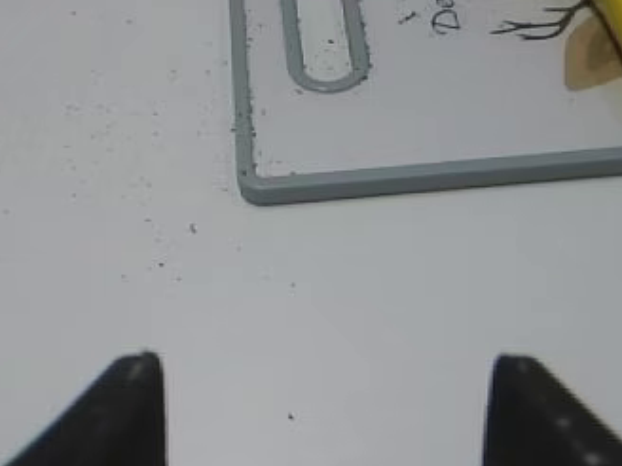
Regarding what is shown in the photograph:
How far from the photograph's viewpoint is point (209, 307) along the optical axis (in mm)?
387

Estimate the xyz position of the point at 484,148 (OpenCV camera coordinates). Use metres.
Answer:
(0.079, -0.038, 0.422)

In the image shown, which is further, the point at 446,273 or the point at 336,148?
the point at 336,148

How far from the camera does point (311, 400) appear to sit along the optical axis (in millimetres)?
360

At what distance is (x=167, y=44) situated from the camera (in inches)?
18.96

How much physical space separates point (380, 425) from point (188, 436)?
7.2cm

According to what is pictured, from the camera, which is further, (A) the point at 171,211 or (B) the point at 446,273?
(A) the point at 171,211

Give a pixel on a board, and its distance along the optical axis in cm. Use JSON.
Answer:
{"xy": [456, 103], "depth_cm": 43.9}

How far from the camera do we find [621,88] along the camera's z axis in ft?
1.429

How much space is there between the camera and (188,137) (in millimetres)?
443

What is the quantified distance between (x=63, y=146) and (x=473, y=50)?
20.6cm

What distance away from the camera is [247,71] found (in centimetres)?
46.2

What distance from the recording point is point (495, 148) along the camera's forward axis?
0.421 m

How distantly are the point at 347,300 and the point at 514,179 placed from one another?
0.318ft

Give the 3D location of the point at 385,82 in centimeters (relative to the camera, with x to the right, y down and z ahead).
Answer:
(3.7, -7.4, 45.0)

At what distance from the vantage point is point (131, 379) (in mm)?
109

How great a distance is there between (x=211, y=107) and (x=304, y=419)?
6.73 inches

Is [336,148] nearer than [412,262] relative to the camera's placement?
No
